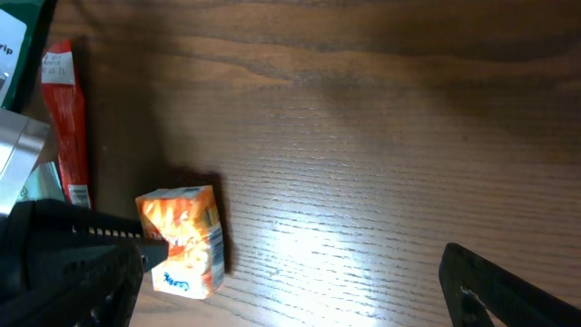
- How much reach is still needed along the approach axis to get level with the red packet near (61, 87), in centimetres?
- about 16.0 centimetres
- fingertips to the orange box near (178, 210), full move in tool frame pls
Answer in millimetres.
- left: 73 millimetres, down: 38 millimetres, forward: 91 millimetres
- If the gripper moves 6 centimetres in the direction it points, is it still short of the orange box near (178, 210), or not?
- yes
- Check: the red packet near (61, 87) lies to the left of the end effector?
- yes
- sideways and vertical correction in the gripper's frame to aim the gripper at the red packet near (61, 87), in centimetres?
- left: 17.9 centimetres, up: 2.9 centimetres
